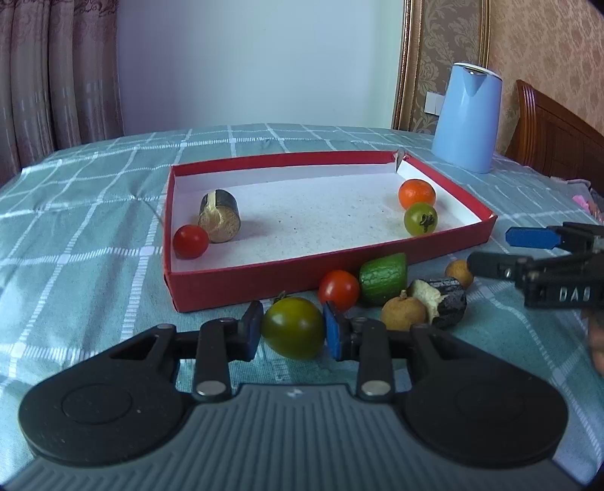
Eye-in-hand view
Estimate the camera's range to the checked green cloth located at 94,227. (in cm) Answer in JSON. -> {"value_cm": 23.6}
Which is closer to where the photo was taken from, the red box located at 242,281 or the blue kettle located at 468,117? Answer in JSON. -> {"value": "red box"}
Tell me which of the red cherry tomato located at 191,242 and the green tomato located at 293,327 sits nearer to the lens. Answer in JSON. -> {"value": "green tomato"}
